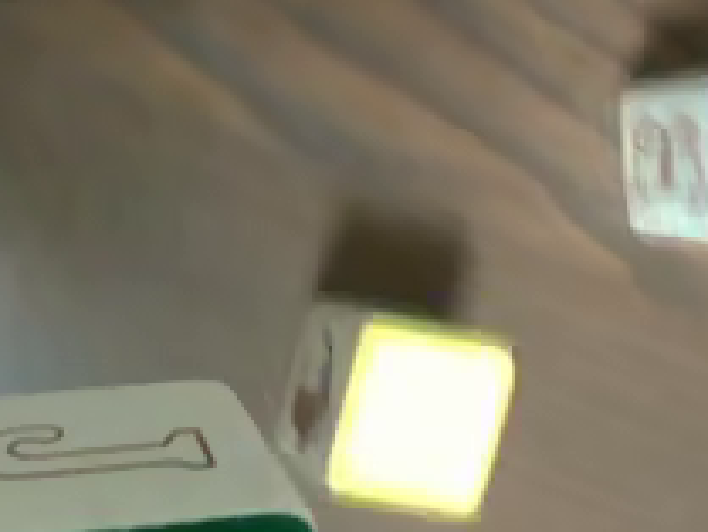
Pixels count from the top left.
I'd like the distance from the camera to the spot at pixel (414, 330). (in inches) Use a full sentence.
The spot at pixel (414, 330) lies at roughly 8.0 inches from the camera.
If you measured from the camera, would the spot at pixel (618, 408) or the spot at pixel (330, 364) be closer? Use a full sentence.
Between the spot at pixel (330, 364) and the spot at pixel (618, 408), the nearer to the camera turns out to be the spot at pixel (330, 364).
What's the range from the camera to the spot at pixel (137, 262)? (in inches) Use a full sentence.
From the lens, the spot at pixel (137, 262) is about 8.3 inches away.
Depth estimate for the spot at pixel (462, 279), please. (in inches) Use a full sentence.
The spot at pixel (462, 279) lies at roughly 9.3 inches from the camera.
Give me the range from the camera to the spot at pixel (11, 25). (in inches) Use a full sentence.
From the viewpoint of this photo, the spot at pixel (11, 25) is 7.7 inches away.
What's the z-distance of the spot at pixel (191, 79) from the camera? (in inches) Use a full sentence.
In this image, the depth of the spot at pixel (191, 79) is roughly 8.3 inches.
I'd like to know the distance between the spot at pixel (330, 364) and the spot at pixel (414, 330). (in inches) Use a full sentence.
The direct distance between the spot at pixel (330, 364) and the spot at pixel (414, 330) works out to 0.7 inches.
